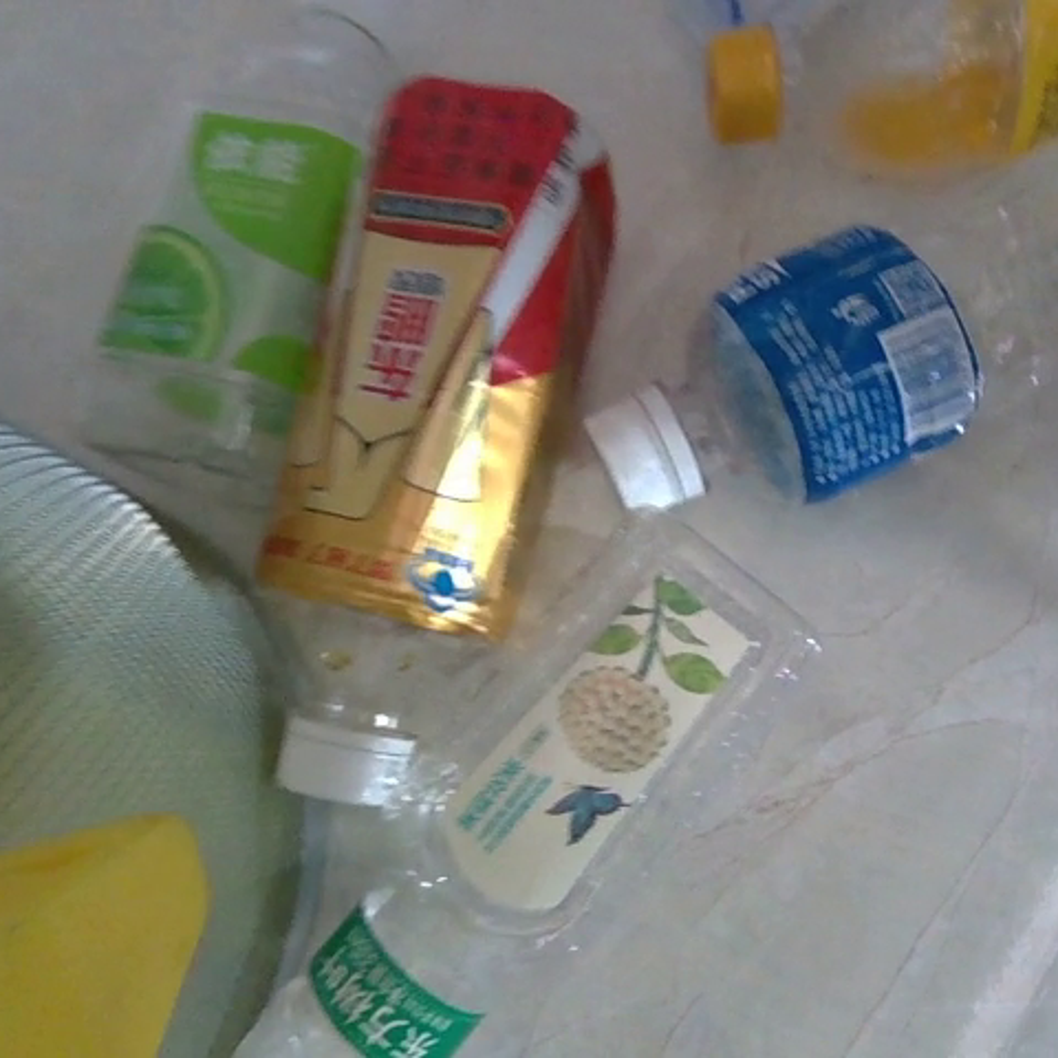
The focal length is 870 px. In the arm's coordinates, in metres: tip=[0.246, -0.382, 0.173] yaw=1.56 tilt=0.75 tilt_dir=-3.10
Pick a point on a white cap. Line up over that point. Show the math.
White cap: pixel (642, 441)
Going straight down, the gripper lands at: (654, 826)
Offset right in the picture ≈ -0.001 m
Offset up in the picture ≈ 0.089 m
Picture right, in the arm's axes = (cos(yaw), sin(yaw)) = (cos(1.56), sin(1.56)) = (0.011, 1.000)
Picture up, in the arm's axes = (-sin(yaw), cos(yaw)) = (-1.000, 0.011)
Move = offset right × picture right + offset up × picture up = -0.001 × (0.011, 1.000) + 0.089 × (-1.000, 0.011) = (-0.089, 0.000) m
Goal = tip + move = (0.246, -0.382) + (-0.089, 0.000) = (0.157, -0.382) m
Distance to move = √((-0.089)² + 0.000²) = 0.089 m
Lined up before the move (within 0.02 m)? 0.089 ≥ 0.02, so no
